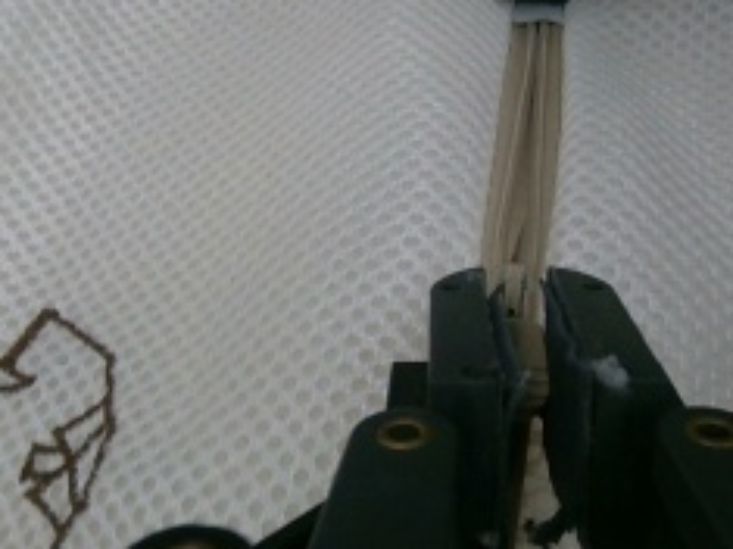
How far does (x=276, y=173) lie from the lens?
156mm

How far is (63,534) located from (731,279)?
5.21 inches

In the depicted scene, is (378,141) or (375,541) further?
(378,141)

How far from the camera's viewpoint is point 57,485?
5.16 inches

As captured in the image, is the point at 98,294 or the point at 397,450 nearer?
the point at 397,450

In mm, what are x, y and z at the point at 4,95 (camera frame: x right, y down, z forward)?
(-86, -43, 175)

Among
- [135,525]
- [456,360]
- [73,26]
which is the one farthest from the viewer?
[73,26]

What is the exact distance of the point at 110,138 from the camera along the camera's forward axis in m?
0.167

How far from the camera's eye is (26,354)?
0.477 ft

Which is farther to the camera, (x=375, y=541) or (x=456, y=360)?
(x=456, y=360)

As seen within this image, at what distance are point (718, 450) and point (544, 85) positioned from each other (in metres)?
0.108

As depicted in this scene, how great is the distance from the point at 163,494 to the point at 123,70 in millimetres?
106

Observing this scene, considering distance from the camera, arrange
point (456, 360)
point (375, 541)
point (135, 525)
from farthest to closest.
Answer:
point (135, 525) > point (456, 360) > point (375, 541)

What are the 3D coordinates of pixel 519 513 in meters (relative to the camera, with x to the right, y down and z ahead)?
(0.022, 0.034, 0.094)

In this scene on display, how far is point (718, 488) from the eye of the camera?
57mm

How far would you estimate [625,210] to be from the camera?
0.132 m

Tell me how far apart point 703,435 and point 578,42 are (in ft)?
0.374

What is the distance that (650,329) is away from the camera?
0.396 ft

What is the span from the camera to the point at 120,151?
0.542ft

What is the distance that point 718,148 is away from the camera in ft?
0.446

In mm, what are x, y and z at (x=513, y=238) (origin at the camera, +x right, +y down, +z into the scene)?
(28, -7, 125)

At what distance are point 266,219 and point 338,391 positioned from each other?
4.9 centimetres

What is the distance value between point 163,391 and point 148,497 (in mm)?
20
